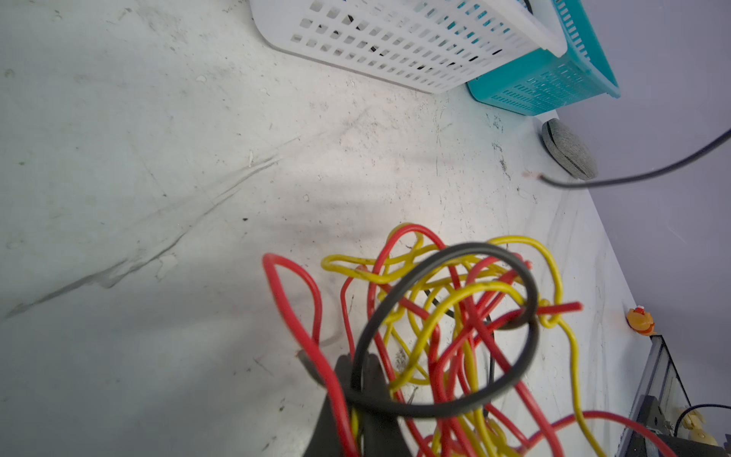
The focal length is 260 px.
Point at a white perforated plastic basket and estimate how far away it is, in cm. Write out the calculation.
Location: (427, 45)
Endpoints: (275, 46), (566, 46)
Span in pixels = 566 - 275 = 291 px
Real span ≈ 21.8 cm
Depth = focal length · real span / span in pixels = 260 · 21.8 / 291 = 19.5 cm
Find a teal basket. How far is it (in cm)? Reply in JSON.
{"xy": [539, 83], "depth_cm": 29.8}
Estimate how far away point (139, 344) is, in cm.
10.0
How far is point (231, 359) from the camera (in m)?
0.12
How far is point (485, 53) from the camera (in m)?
0.20
